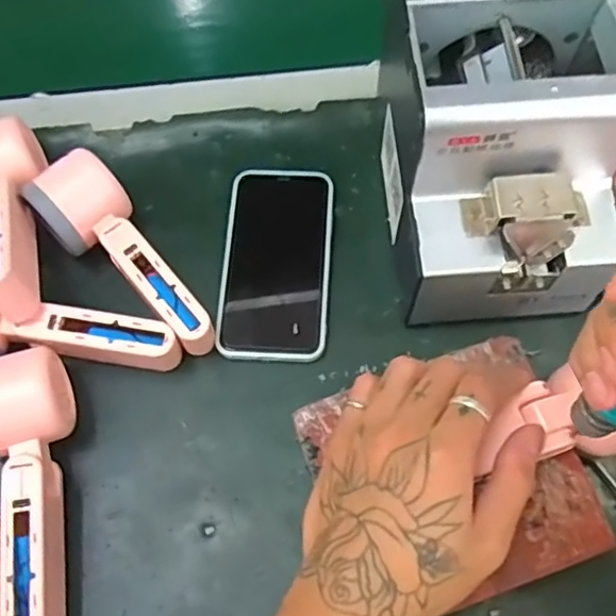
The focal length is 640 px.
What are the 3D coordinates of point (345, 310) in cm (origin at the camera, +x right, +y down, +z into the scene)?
(2.6, 0.1, 44.5)

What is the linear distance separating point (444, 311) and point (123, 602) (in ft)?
0.878

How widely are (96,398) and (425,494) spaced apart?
24.1 centimetres

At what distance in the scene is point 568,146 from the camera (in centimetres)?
38.9

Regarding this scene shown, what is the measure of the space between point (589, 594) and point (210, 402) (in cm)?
25.6

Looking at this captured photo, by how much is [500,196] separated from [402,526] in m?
0.186

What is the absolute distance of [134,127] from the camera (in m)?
0.499

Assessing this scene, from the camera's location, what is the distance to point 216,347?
0.432 meters

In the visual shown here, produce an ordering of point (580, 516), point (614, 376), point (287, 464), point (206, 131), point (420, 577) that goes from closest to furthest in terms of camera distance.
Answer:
point (614, 376) → point (420, 577) → point (580, 516) → point (287, 464) → point (206, 131)

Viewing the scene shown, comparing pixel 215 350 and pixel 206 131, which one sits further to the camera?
pixel 206 131

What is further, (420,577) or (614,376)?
(420,577)

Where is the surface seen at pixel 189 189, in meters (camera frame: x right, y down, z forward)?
(-0.090, -0.090, 0.487)

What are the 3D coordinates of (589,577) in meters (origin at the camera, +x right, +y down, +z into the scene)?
(0.165, 0.158, 0.375)

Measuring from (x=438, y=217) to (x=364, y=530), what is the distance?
18.5 cm

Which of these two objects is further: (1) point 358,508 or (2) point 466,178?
(2) point 466,178

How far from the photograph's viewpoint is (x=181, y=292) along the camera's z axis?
411 millimetres

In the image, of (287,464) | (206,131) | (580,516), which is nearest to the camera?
(580,516)

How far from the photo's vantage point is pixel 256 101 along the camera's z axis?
0.501m

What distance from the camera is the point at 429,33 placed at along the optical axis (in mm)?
385

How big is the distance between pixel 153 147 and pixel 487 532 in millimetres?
363

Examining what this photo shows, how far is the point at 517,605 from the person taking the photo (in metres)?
0.369

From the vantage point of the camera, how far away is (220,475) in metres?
0.406

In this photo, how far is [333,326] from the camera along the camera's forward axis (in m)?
0.439
